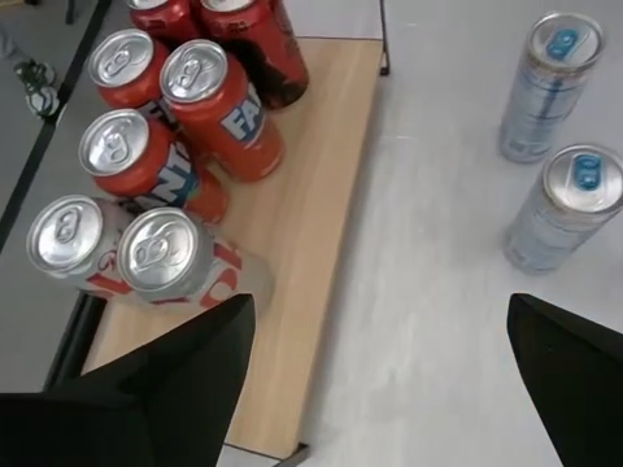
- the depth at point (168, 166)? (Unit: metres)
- 0.308 metres.
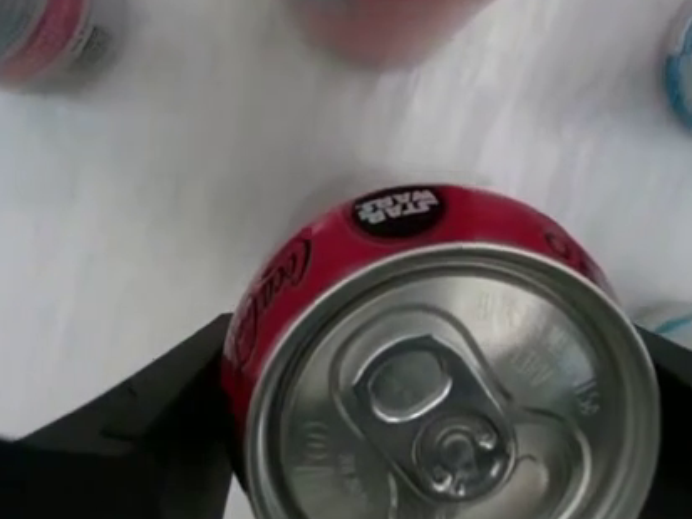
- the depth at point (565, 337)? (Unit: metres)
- 0.071 metres.
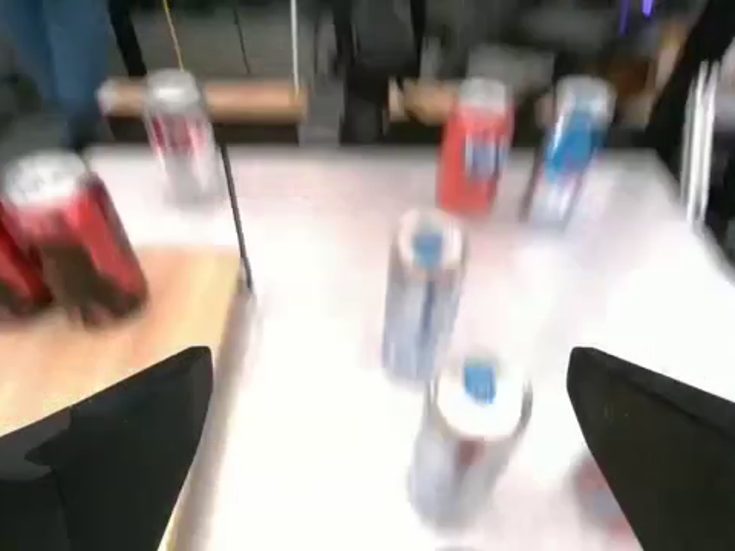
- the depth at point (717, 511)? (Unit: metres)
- 0.071 metres.
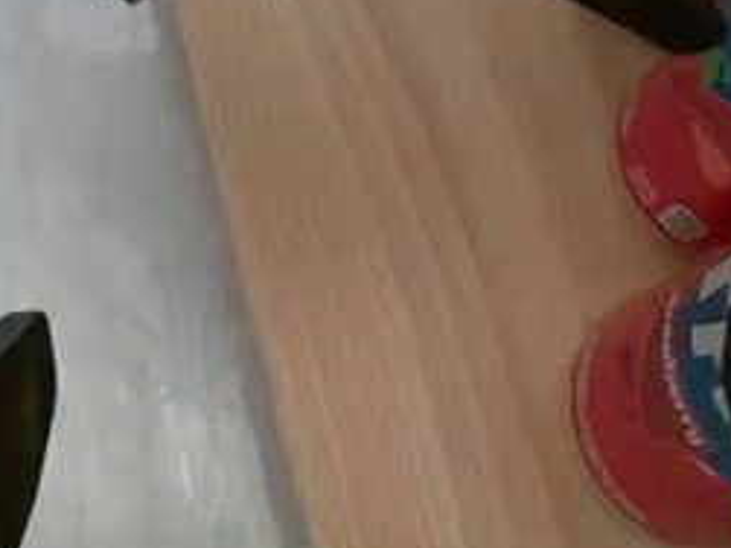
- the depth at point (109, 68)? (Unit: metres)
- 0.315 metres.
